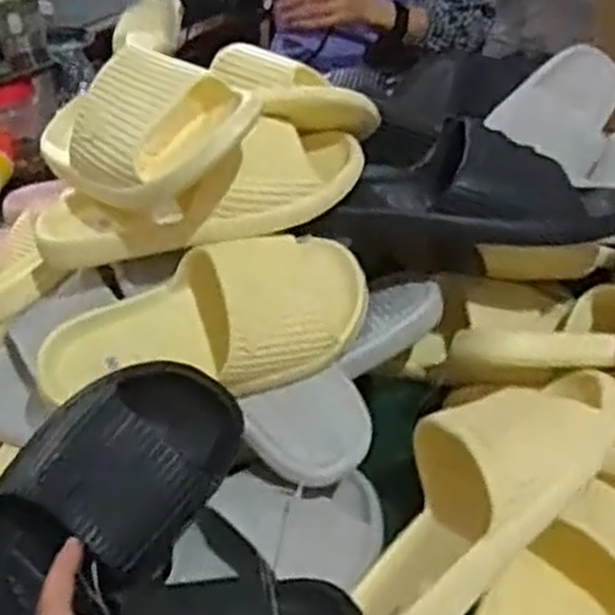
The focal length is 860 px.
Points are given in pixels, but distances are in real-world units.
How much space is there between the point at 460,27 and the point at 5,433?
934 millimetres

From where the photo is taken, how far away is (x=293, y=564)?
56.2cm

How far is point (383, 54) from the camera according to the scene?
1.273 meters

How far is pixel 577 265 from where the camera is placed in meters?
0.742

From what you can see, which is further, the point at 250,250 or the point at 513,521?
the point at 250,250

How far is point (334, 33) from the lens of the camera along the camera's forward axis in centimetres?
130.2

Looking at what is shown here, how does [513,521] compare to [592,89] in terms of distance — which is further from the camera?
[592,89]

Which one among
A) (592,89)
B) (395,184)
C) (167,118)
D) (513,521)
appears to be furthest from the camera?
(592,89)

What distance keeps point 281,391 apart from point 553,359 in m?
0.190

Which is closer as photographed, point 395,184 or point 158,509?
point 158,509

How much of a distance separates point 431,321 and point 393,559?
0.175 metres

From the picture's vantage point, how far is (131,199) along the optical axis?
562 mm

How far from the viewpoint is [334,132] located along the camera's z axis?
66.4 centimetres

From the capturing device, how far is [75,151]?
1.976ft

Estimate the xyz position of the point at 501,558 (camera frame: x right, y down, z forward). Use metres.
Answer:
(0.109, 0.142, 0.535)

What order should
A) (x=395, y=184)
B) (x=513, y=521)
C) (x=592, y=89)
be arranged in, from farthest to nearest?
(x=592, y=89) → (x=395, y=184) → (x=513, y=521)

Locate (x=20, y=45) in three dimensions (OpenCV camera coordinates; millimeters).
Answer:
(-381, -347, 1085)

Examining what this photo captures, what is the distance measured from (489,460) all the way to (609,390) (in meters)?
0.098

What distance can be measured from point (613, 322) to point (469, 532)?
0.828 ft

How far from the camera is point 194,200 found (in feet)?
1.985

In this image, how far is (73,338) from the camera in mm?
596

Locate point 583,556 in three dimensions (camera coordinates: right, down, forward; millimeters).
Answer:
(168, 151, 580)

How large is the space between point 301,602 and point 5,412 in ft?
0.872
